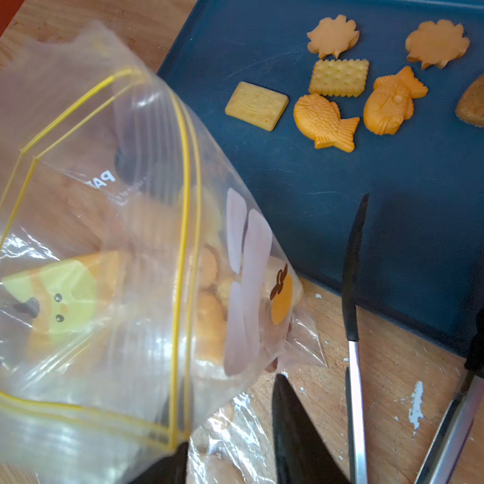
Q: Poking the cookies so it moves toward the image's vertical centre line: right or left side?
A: right
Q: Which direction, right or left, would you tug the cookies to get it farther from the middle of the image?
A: right
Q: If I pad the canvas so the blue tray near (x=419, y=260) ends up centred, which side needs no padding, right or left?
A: left
